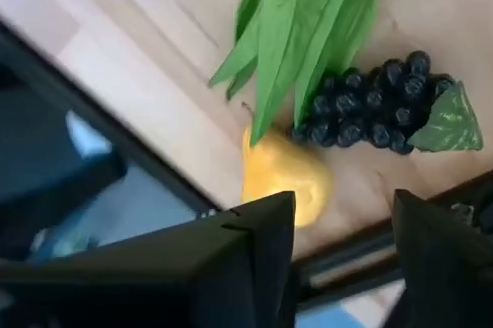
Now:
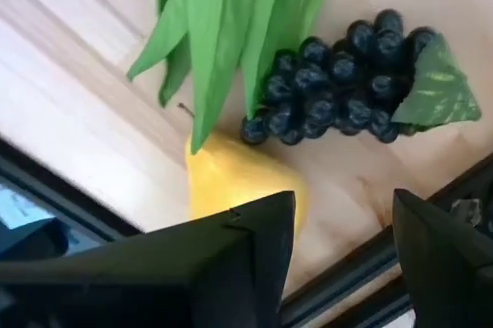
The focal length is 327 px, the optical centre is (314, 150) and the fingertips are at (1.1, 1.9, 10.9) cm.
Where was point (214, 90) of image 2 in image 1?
[273, 104]
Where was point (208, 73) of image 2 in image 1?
[271, 93]
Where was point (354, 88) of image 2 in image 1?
[382, 112]
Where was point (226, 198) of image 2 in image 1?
[270, 183]
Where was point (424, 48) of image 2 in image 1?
[442, 93]
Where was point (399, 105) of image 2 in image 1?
[414, 133]
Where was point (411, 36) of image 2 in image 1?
[433, 81]
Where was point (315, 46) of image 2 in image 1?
[354, 77]
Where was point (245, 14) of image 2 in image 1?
[302, 48]
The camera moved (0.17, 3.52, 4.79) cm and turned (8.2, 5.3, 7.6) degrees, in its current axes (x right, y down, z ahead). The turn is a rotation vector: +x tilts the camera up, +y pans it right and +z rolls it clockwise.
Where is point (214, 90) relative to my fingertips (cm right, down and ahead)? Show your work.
In image 1: (273, 104)
Lens distortion: small
With the camera's turn undone = (273, 104) rotated by (-8.2, -5.3, -7.6) degrees = (240, 159)
Parallax in y = 159 - 90 = 69 px
Pixels from centre = 159 - 150 = 9 px
Depth = (focal length × move down - pixels from centre × move ahead) / parallax = (327 × 3.52 - 9 × 4.79) / 69 = (1151.04 - 43.11) / 69 = 1107.93 / 69 = 16.1 cm
Right of the camera = (x - centre x) × depth / focal length = (214 - 314) × 16.1 / 327 = -4.9 cm
Down from the camera = (y - centre y) × depth / focal length = (90 - 150) × 16.1 / 327 = -3.0 cm
Offset = (right, down, depth) - fingertips = (-4.9, -3.0, 16.1) - (1.1, 1.9, 10.9) = (-6.0, -4.9, 5.2) cm
Between the fingers? no
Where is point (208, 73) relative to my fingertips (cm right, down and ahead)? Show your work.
In image 1: (271, 93)
Lens distortion: small
With the camera's turn undone = (271, 93) rotated by (-8.2, -5.3, -7.6) degrees = (236, 148)
Parallax in y = 148 - 73 = 75 px
Pixels from centre = 148 - 150 = -2 px
Depth = (focal length × move down - pixels from centre × move ahead) / parallax = (327 × 3.52 - (-2) × 4.79) / 75 = (1151.04 - (-9.58)) / 75 = 1160.62 / 75 = 15.5 cm
Right of the camera = (x - centre x) × depth / focal length = (208 - 314) × 15.5 / 327 = -5.0 cm
Down from the camera = (y - centre y) × depth / focal length = (73 - 150) × 15.5 / 327 = -3.6 cm
Offset = (right, down, depth) - fingertips = (-5.0, -3.6, 15.5) - (1.1, 1.9, 10.9) = (-6.1, -5.5, 4.6) cm
Between the fingers? no
